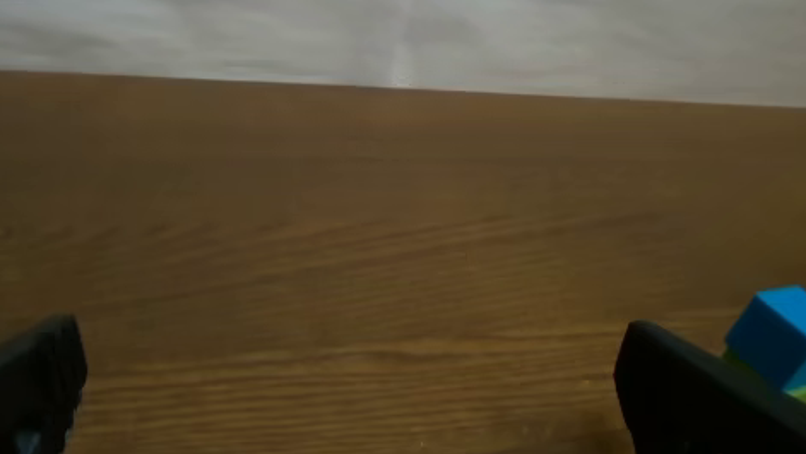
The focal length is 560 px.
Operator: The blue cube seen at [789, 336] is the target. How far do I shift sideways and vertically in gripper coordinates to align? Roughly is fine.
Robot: Go 0.19 metres to the right and 0.11 metres down.
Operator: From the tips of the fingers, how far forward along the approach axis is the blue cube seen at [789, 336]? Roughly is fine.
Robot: Still 0.12 metres.
